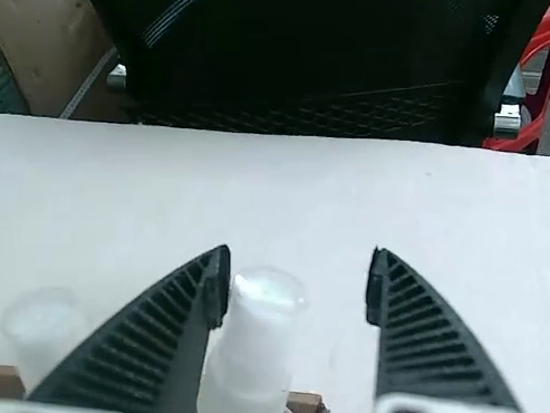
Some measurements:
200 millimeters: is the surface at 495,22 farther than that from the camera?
Yes

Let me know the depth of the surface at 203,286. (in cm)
12.2 centimeters

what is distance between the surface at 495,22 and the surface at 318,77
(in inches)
7.6 inches

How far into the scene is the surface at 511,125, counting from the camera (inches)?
26.5 inches

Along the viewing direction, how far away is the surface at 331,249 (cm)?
33.9 centimeters

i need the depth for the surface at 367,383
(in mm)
276 millimeters

